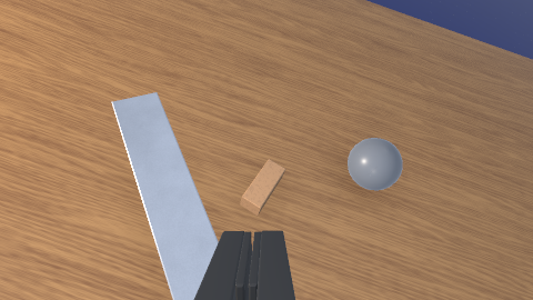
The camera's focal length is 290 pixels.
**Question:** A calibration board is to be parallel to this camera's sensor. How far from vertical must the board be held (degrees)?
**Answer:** 56°

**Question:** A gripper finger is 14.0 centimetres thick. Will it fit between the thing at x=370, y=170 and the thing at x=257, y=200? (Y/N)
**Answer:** N

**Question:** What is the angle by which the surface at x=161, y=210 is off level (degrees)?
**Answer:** 0°

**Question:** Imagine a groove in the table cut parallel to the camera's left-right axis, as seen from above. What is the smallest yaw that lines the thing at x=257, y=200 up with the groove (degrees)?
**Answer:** 59°

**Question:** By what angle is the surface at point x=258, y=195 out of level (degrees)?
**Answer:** 0°

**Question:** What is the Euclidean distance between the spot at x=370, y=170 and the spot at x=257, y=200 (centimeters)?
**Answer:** 11.6 centimetres

